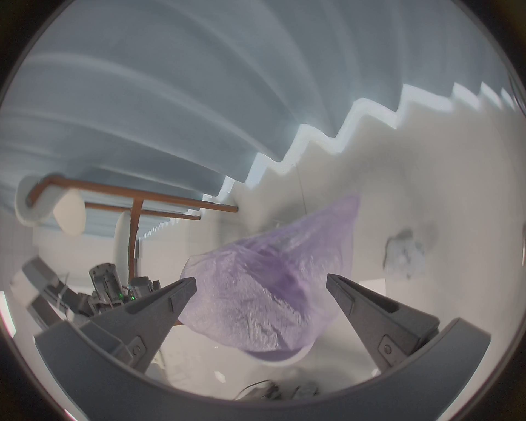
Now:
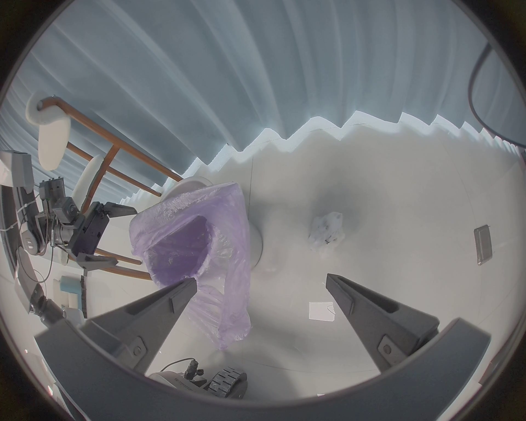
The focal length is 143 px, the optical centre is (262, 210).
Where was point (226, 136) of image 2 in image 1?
[259, 147]
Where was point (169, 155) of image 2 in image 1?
[197, 180]
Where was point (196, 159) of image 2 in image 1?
[227, 178]
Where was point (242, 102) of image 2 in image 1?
[270, 102]
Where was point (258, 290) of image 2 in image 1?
[332, 317]
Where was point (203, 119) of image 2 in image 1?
[225, 134]
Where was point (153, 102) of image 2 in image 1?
[159, 136]
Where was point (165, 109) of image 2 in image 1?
[176, 139]
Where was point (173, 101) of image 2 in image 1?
[182, 126]
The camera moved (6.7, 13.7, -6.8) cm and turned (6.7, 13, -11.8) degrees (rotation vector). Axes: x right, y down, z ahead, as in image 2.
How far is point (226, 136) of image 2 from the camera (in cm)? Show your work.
Match in image 1: (259, 147)
Lens distortion: too large to triangulate
Depth by eye ≈ 50.2 cm
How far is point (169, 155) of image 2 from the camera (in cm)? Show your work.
Match in image 1: (197, 180)
Lens distortion: too large to triangulate
Depth by eye ≈ 60.6 cm
